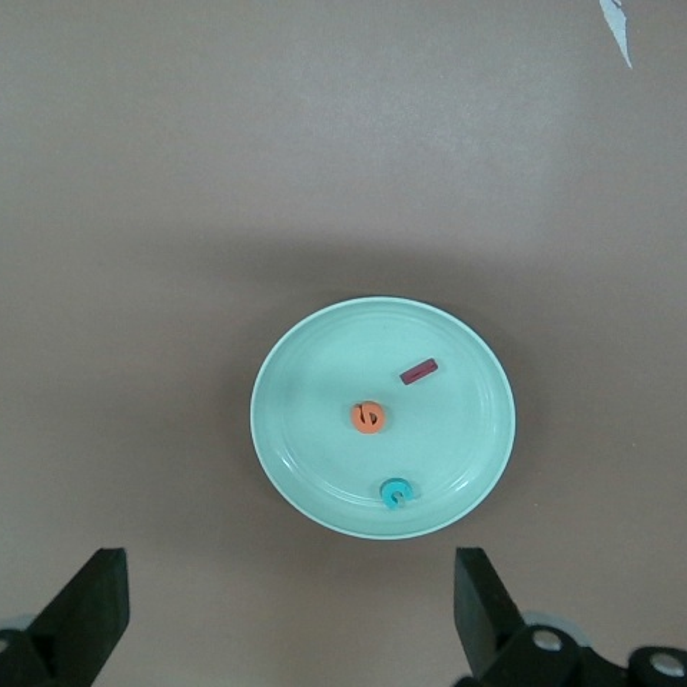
Aligning with the dark red bar. Lateral correction? Vertical correction? Roughly is fine. 9 cm to the right / 3 cm up
How far is the dark red bar from me, looking through this camera? Roughly is fine. 42 cm
